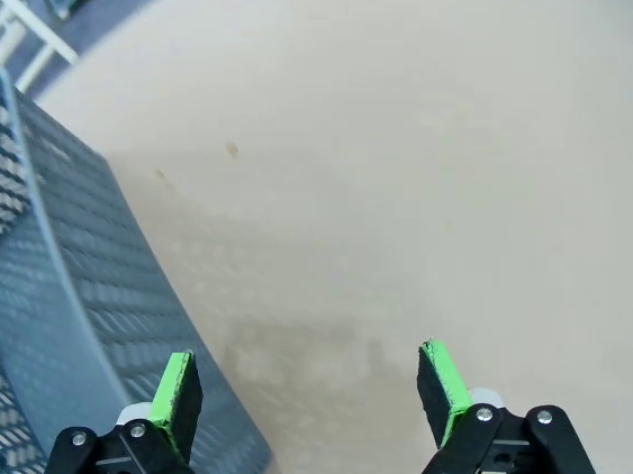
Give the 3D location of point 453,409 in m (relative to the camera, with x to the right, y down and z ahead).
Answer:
(0.037, 0.046, 0.099)

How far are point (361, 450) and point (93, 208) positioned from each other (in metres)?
0.23

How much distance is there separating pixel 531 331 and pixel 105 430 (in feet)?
1.06

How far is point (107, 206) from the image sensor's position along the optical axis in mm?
252

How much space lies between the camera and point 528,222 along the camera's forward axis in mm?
256

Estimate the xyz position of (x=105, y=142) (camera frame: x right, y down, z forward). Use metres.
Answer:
(-0.179, -0.080, 0.307)

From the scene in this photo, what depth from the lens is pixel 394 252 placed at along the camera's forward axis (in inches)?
10.42

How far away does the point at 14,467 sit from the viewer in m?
0.22

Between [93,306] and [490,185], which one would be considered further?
[490,185]

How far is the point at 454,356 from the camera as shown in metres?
0.25

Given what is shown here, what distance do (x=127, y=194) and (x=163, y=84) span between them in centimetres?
9.6

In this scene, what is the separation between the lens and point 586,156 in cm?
25.7

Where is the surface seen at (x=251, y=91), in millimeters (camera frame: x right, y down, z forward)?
(-50, -111, 295)

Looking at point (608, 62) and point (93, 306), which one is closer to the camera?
point (93, 306)

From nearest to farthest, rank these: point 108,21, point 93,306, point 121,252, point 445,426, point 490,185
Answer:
point 445,426
point 93,306
point 121,252
point 490,185
point 108,21

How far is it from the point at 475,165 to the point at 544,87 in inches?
3.75

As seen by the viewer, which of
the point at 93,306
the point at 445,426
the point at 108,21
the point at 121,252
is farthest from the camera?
the point at 108,21

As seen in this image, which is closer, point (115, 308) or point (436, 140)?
point (115, 308)

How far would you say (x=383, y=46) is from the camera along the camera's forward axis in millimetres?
289

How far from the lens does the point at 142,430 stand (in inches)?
3.51

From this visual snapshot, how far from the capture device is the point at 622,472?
8.39 inches

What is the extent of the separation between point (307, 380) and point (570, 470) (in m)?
0.20

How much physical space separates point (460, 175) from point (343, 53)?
0.422 feet
